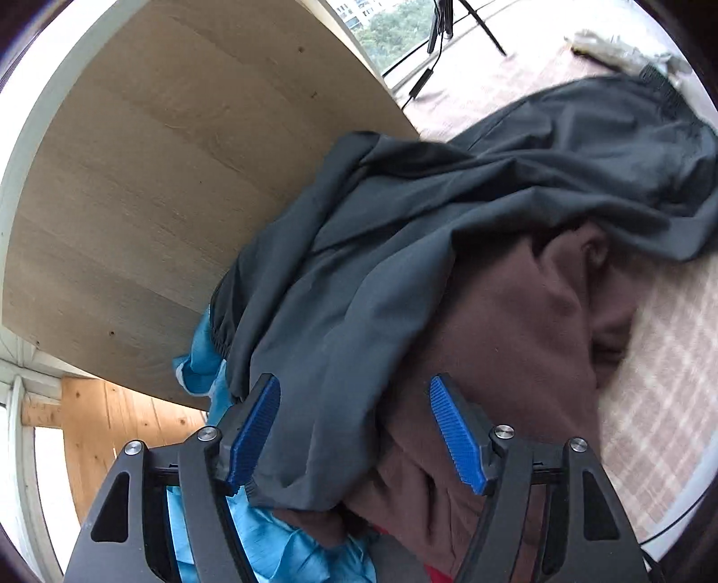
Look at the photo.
depth separation the surface at (457, 433) to the surface at (306, 164):
195 mm
camera-to-surface at (145, 190) distance:
198 mm
more distant: the surface at (212, 285) or the surface at (318, 72):
The surface at (212, 285)
the surface at (428, 302) observed depth:
129 mm
true distance the surface at (318, 72) to the surface at (145, 190):
218 mm
viewer distance to the surface at (234, 213):
266 mm
